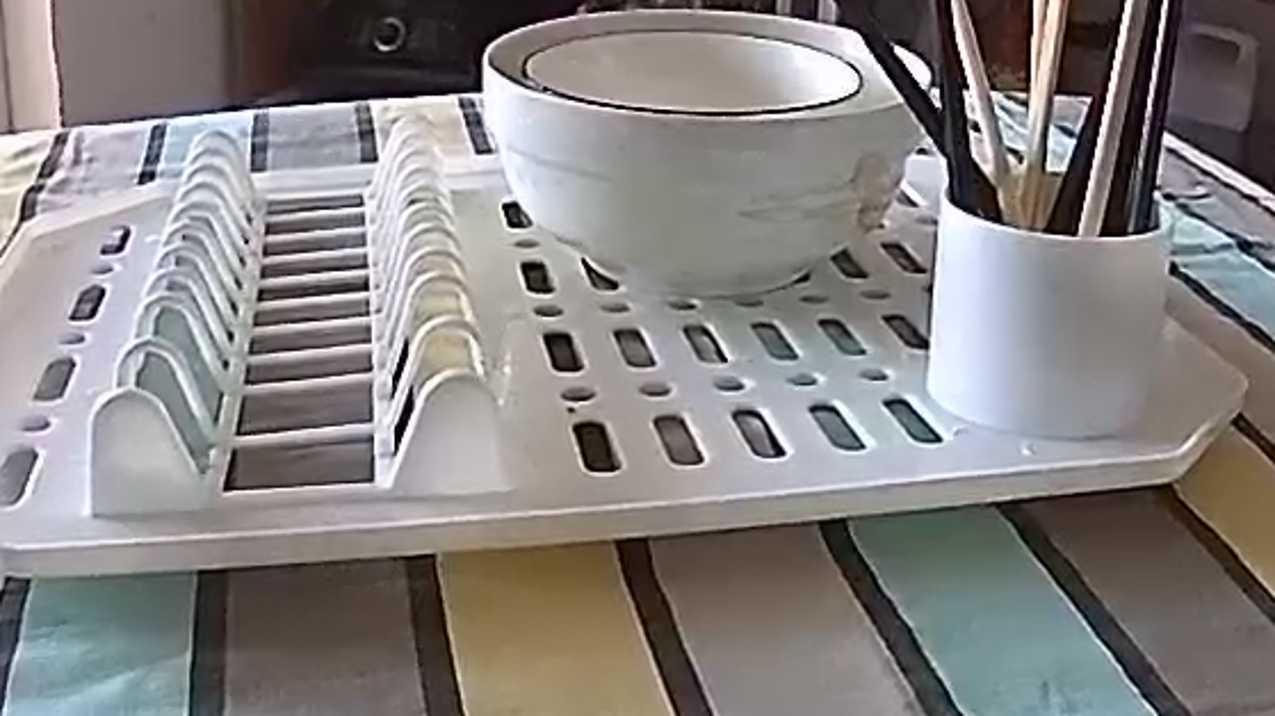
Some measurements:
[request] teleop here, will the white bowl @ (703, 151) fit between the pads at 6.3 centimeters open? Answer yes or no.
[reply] No.
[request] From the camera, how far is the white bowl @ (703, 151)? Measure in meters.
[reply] It's 0.417 meters away.
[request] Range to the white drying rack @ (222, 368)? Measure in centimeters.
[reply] Maybe 39.0 centimeters.
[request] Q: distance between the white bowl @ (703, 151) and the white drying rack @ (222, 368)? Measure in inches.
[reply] Straight line: 6.3 inches.
